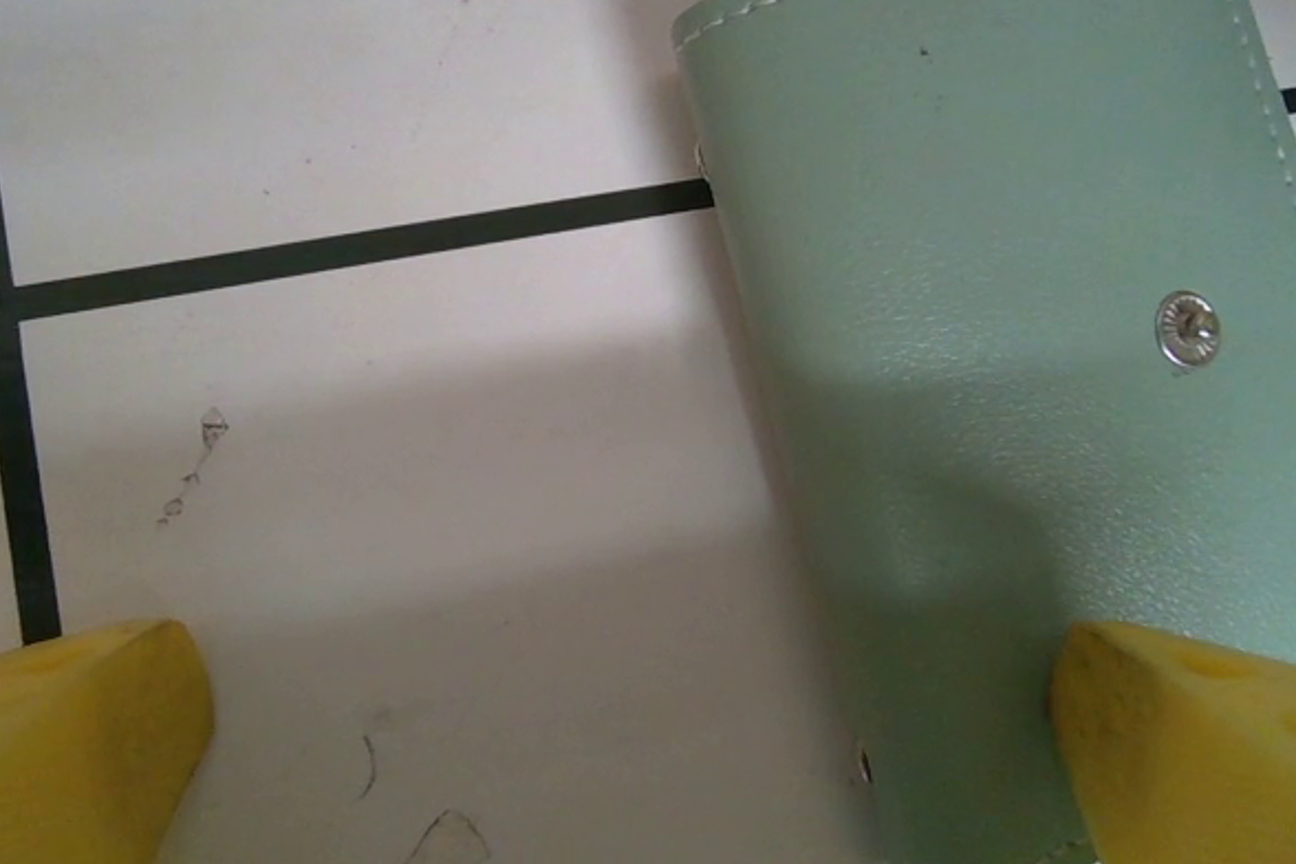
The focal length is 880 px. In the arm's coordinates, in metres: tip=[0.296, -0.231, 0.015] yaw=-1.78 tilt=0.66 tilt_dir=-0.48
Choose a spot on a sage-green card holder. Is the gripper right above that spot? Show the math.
Sage-green card holder: at (1017, 206)
Where the gripper would land: (606, 648)
Error right in the image ~ 0.043 m
Error up in the image ~ 0.050 m
Image right, in the arm's axes = (cos(yaw), sin(yaw)) = (cos(-1.78), sin(-1.78)) = (-0.208, -0.978)
Image up, in the arm's axes = (-sin(yaw), cos(yaw)) = (0.978, -0.208)
Move = error right * image right + error up * image up = 0.043 * (-0.208, -0.978) + 0.050 * (0.978, -0.208) = (0.040, -0.052) m
Target = tip + move = (0.296, -0.231) + (0.040, -0.052) = (0.336, -0.283) m
Length of the move = sqrt(0.040**2 + (-0.052)**2) = 0.066 m
Lined up (within 0.02 m)? 0.066 >= 0.02, so no
